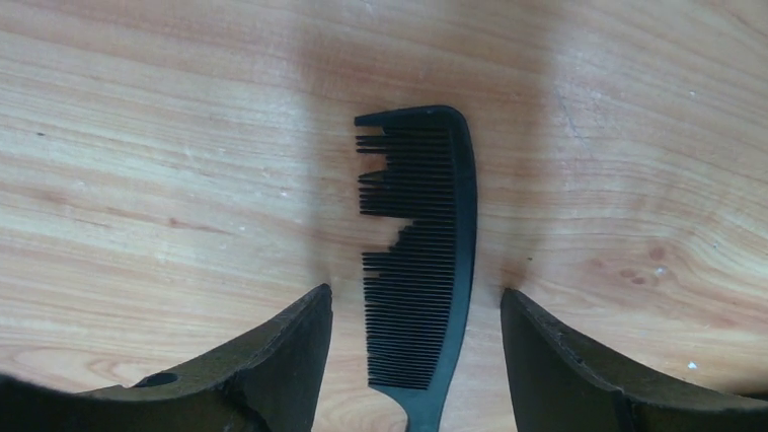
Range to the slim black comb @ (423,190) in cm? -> 13
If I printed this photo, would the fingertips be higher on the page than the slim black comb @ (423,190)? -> no
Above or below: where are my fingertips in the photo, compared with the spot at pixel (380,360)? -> above
